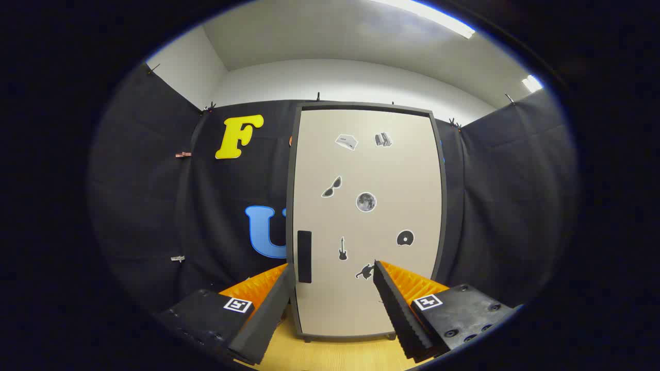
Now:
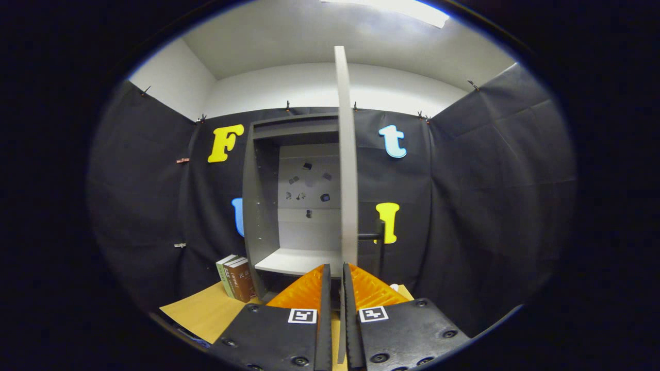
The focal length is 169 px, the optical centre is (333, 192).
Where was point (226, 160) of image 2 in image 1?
[238, 157]
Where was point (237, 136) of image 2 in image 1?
[255, 128]
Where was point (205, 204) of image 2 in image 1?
[209, 211]
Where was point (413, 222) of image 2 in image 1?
[447, 231]
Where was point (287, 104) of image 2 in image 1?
[318, 96]
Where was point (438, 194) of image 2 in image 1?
[470, 204]
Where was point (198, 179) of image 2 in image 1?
[202, 179]
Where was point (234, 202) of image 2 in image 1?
[249, 210]
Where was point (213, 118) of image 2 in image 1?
[224, 107]
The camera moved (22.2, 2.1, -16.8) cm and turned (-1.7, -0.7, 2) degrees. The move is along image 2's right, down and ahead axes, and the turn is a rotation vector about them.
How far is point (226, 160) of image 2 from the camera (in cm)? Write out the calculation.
Match in image 1: (238, 157)
Lens distortion: too large to triangulate
Estimated depth ≈ 98.8 cm
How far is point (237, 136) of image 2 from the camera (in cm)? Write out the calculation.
Match in image 1: (255, 128)
Lens distortion: too large to triangulate
Estimated depth ≈ 101.5 cm
